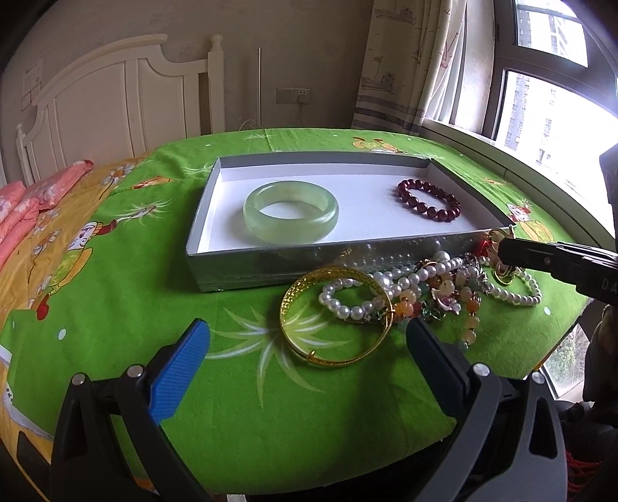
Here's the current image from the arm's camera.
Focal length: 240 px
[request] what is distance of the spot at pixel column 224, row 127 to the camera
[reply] 100.7 centimeters
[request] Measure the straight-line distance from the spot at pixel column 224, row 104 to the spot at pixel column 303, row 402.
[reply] 124.7 centimeters
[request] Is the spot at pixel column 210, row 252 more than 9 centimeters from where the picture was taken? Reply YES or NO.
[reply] YES
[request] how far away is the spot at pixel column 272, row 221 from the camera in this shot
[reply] 16.6 centimeters
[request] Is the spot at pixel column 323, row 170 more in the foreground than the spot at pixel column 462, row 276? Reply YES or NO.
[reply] NO
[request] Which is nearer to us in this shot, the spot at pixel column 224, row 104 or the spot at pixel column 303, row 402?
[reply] the spot at pixel column 303, row 402
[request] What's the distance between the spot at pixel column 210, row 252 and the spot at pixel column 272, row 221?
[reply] 5.6 centimeters
